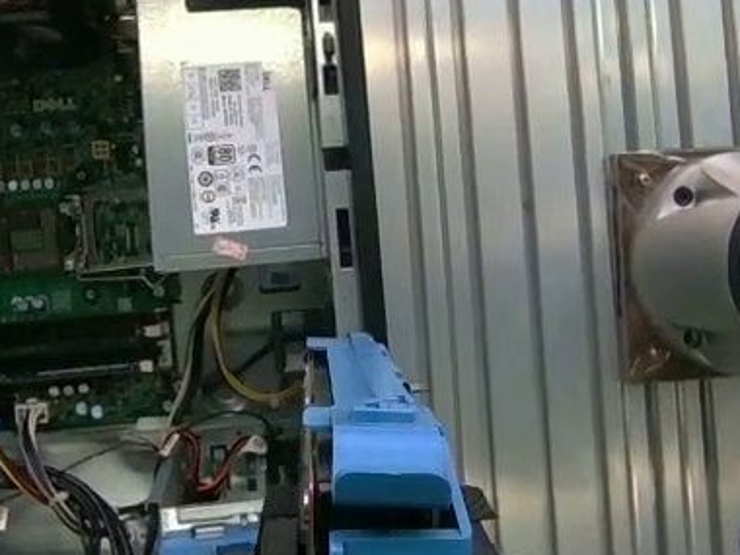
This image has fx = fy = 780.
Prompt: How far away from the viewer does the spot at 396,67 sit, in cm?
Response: Around 52.2 cm

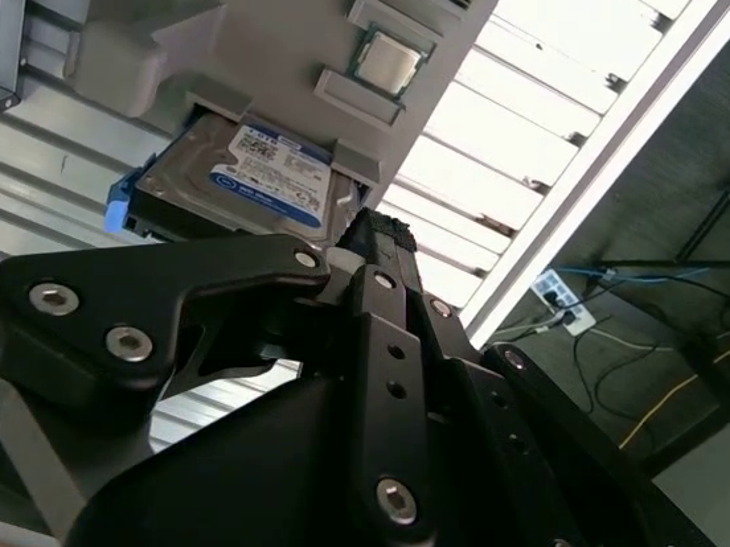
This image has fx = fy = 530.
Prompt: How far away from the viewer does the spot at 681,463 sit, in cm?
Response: Around 168.9 cm

